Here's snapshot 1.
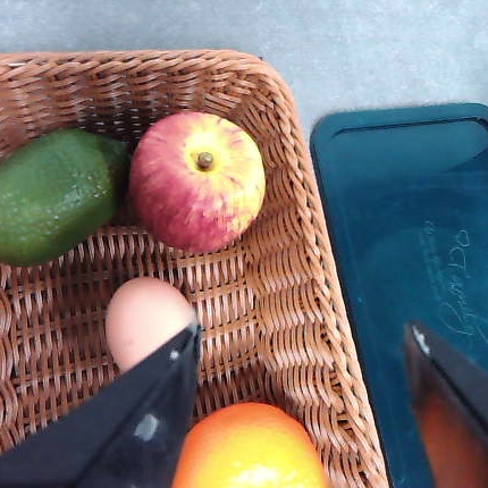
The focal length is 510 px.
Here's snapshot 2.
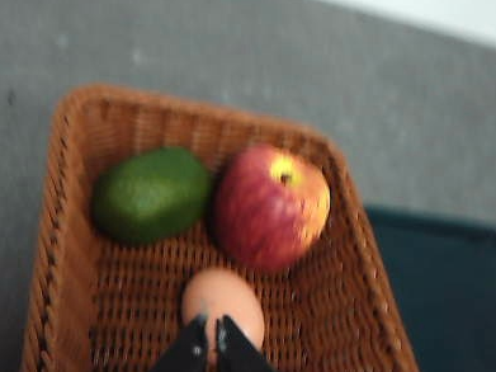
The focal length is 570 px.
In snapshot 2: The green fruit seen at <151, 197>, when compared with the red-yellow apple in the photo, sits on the left.
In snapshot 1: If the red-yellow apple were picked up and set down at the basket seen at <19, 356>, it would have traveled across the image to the left.
